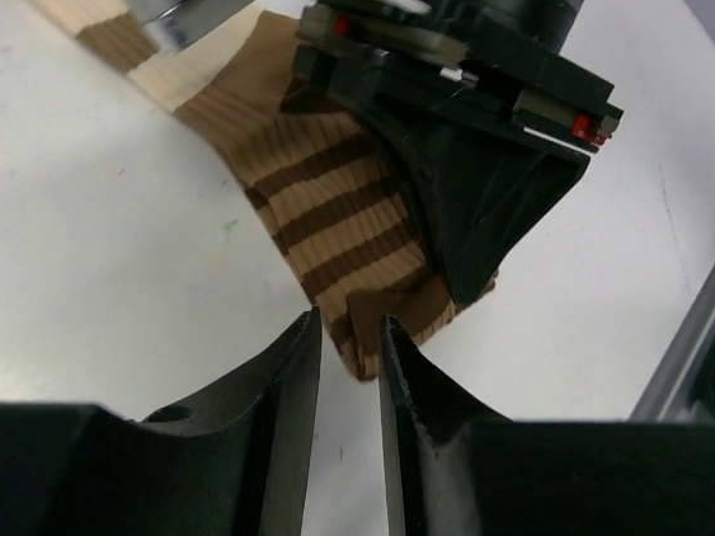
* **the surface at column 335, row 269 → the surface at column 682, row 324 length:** 26 cm
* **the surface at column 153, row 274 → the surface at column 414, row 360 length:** 13 cm
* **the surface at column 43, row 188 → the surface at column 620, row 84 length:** 40 cm
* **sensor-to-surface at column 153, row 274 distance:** 20 cm
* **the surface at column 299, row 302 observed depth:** 22 cm
